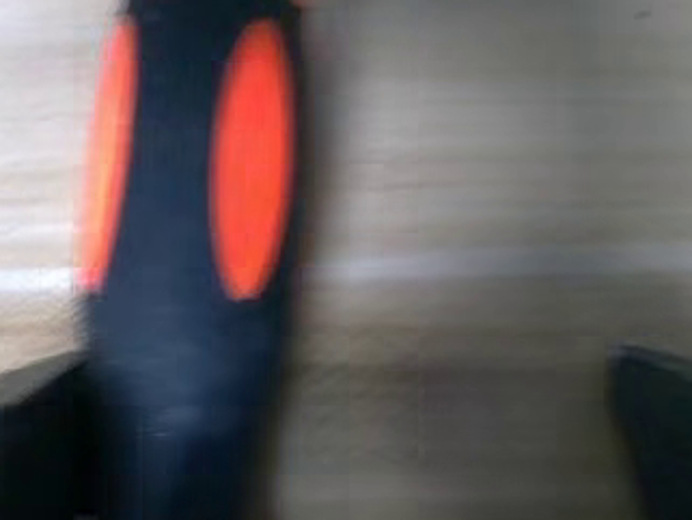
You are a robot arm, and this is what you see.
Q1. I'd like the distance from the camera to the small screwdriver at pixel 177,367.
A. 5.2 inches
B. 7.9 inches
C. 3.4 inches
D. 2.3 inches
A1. C

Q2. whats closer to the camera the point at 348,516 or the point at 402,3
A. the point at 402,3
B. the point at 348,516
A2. B

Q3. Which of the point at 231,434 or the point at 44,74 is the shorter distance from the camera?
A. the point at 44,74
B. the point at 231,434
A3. B

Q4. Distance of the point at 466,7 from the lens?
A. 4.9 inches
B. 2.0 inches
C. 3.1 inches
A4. A

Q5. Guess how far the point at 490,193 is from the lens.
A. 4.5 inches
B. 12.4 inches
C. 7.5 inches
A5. A

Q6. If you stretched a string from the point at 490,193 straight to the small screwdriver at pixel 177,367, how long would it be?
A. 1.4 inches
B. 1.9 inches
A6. B

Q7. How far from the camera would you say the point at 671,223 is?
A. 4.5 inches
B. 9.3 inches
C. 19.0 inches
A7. A

